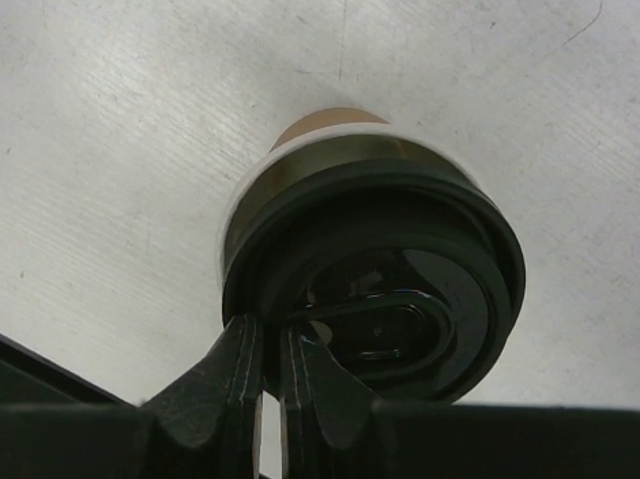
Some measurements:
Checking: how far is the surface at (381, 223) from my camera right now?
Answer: 12.6 cm.
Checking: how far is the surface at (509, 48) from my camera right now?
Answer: 23.0 cm.
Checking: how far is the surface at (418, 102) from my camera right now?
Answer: 23.8 cm.
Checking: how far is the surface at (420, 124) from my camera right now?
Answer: 24.3 cm.
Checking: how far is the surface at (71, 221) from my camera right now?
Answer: 25.6 cm.
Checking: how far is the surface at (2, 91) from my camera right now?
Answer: 22.7 cm.
